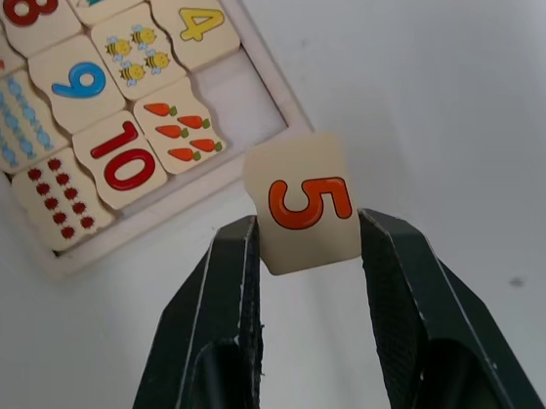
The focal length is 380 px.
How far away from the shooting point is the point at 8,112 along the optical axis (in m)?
0.157

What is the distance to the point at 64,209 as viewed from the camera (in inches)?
6.36

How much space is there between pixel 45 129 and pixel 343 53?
0.137 m

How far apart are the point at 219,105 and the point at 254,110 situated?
0.052 feet

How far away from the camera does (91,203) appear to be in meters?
0.164

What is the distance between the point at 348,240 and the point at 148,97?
0.372 feet

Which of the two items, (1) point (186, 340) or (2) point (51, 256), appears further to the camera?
(2) point (51, 256)

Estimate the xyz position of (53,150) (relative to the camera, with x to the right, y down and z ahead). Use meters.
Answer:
(-0.093, -0.023, 0.161)

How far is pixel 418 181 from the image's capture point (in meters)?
0.188

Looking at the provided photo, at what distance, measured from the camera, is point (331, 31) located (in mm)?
180

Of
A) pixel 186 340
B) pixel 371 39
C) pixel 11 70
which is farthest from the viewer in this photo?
pixel 371 39

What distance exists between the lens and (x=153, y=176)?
16.7 cm

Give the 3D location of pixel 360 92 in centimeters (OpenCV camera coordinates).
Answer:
(4.2, -5.3, 18.3)

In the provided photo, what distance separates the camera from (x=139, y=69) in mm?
166

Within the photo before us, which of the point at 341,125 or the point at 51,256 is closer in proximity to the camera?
the point at 51,256

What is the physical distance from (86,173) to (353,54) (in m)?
0.132

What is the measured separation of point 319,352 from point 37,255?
131 millimetres

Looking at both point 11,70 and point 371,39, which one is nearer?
point 11,70

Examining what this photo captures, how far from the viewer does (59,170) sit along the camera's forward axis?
0.161 meters

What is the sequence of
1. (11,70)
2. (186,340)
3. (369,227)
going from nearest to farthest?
(186,340)
(369,227)
(11,70)

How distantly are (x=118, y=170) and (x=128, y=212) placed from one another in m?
0.018

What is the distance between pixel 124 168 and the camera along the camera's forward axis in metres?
0.165

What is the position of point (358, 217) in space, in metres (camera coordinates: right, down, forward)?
(0.023, 0.003, 0.102)
